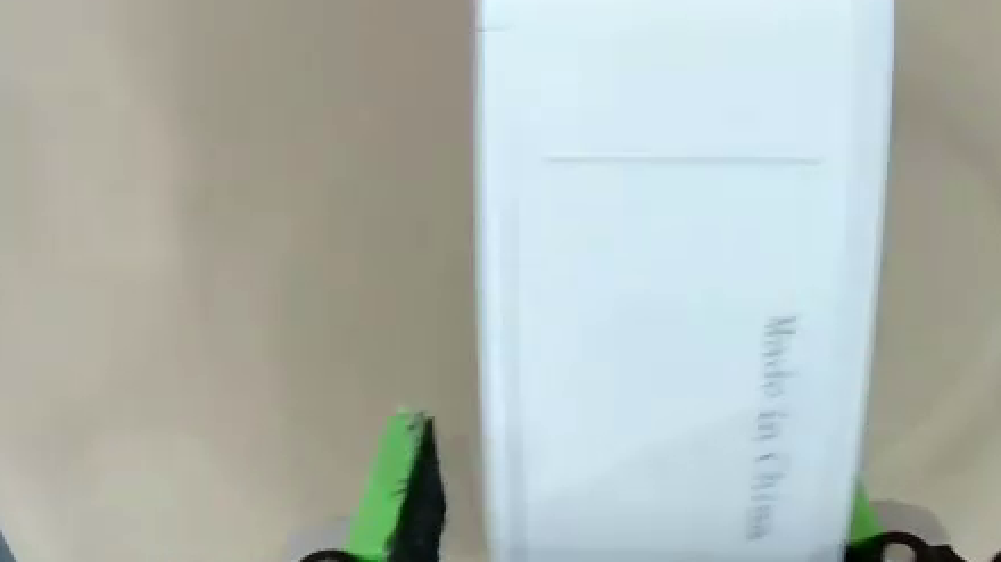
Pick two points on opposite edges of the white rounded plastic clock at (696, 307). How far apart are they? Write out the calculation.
Actual span: about 4.8 cm
Edge pixels: (478, 307), (877, 307)
Apparent span = 877 - 478 = 399 px
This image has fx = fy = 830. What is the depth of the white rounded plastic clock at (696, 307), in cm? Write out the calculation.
Distance from the camera = focal length * actual span / apparent span = 830 * 4.8 / 399 = 10.0 cm
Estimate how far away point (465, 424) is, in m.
0.172
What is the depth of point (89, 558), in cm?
17.7
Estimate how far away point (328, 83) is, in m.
0.155
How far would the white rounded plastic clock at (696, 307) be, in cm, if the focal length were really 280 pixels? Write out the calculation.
Distance from the camera = focal length * actual span / apparent span = 280 * 4.8 / 399 = 3.4 cm
